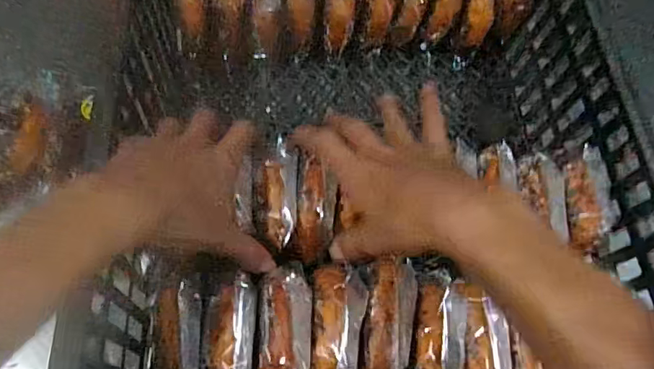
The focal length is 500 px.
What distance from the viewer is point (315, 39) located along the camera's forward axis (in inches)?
20.48

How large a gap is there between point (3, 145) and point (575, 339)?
0.46 meters

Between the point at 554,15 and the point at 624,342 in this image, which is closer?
the point at 624,342

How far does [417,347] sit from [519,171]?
173mm

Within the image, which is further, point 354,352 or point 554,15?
point 554,15

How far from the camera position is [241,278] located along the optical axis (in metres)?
0.34

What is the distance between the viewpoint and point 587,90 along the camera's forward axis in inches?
18.04

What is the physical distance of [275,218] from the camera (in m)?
0.38

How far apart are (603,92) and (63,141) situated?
19.08 inches

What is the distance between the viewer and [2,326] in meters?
0.43

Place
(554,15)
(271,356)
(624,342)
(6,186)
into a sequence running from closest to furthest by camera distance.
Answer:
1. (624,342)
2. (271,356)
3. (6,186)
4. (554,15)

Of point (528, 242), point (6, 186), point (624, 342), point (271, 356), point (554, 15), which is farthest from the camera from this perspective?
point (554, 15)

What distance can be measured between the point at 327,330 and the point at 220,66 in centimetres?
30.0

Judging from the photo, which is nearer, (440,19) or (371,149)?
(371,149)

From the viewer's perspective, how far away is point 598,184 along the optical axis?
0.41 metres

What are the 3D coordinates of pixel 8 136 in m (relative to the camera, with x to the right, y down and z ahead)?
(-0.287, -0.043, 0.435)

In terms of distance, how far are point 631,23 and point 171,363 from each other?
0.44m

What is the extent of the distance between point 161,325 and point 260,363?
74 mm

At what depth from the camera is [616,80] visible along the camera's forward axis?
16.54 inches

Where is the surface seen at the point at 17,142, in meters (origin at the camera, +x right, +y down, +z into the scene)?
(-0.280, -0.038, 0.437)

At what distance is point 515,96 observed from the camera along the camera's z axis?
1.857 ft

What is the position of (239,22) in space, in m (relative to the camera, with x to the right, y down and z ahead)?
(-0.087, -0.159, 0.485)

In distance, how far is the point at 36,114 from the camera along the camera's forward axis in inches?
18.03
